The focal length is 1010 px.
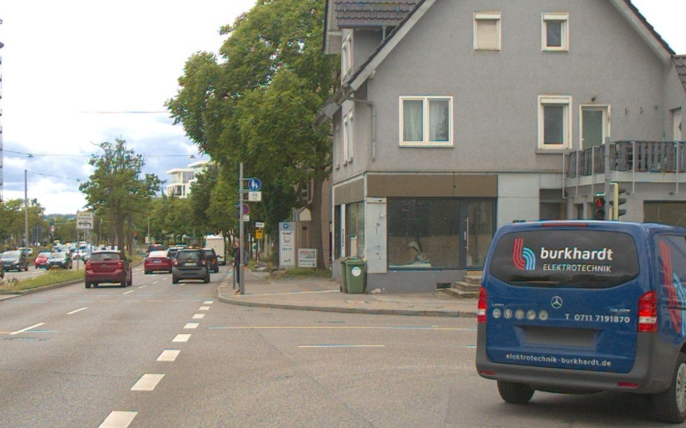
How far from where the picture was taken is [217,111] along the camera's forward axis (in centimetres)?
4810

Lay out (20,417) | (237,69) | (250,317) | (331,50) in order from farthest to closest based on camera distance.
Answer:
(237,69) → (331,50) → (250,317) → (20,417)

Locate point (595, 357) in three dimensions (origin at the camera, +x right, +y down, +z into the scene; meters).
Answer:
(2.31, 1.25, 9.31)

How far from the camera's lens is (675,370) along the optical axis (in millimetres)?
9552

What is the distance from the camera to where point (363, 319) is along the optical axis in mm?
22665

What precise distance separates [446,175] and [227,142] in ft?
60.8

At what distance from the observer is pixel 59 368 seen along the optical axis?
12.8m

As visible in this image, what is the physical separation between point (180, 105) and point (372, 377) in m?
39.0

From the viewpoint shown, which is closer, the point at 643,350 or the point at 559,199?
the point at 643,350

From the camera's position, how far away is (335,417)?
9.42 metres

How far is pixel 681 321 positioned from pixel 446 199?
2202 centimetres

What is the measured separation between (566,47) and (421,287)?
850cm

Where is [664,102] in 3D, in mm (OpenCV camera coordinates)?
(10082, -3319, 32361)

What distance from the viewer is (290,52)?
48128mm

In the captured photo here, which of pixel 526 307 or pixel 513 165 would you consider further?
pixel 513 165

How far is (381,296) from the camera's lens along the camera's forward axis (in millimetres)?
29920

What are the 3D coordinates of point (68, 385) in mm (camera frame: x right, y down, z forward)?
(-3090, 1840, 11180)

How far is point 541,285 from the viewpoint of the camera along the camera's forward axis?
9.62 m

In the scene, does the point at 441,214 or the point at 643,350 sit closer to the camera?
the point at 643,350

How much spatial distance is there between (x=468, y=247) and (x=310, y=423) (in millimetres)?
23224

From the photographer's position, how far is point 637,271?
359 inches

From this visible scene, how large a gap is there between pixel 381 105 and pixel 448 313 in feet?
30.3

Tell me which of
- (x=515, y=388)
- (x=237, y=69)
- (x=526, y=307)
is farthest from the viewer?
(x=237, y=69)
